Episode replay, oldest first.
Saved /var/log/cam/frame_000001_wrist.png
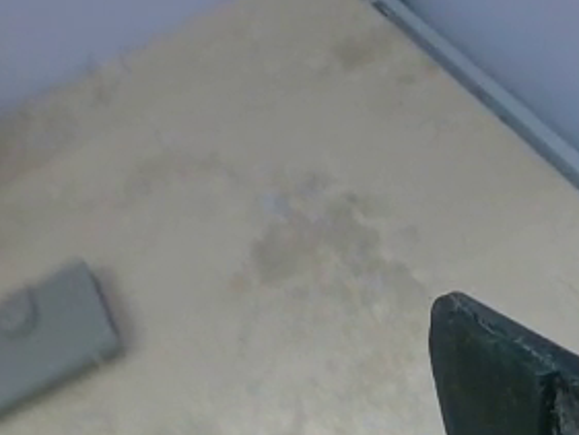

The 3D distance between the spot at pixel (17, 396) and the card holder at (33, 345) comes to 1.3 inches.
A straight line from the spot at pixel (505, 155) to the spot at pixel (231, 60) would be 9.6 inches long.
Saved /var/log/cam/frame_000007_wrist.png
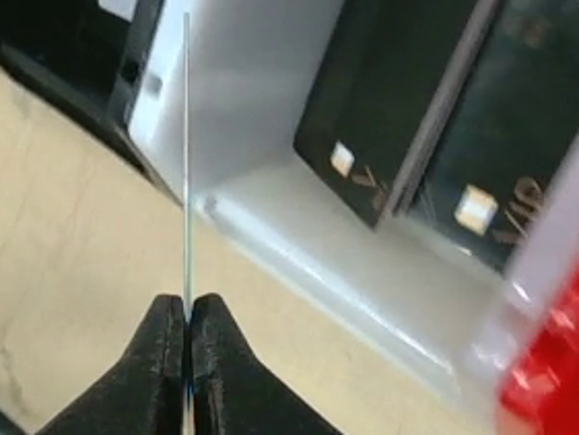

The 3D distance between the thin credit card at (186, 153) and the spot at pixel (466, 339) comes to 3.7 inches.
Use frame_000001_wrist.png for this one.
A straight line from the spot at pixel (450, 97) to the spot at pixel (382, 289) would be 6.5 inches long.
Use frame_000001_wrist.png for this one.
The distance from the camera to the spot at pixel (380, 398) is 16.7 inches.
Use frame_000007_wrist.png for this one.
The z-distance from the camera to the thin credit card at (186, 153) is 9.2 inches.
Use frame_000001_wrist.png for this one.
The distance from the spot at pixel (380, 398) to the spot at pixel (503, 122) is 8.6 inches.
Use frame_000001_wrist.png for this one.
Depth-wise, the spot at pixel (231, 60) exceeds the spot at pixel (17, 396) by 7.7 inches.
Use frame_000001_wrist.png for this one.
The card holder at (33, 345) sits 18.8 inches from the camera.
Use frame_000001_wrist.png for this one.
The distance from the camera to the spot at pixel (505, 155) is 20.4 inches.
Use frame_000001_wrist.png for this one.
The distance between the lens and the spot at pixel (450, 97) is 22.3 inches.
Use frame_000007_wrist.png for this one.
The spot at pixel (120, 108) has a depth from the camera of 9.0 inches.
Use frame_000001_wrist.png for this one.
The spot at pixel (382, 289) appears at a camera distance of 18.5 inches.
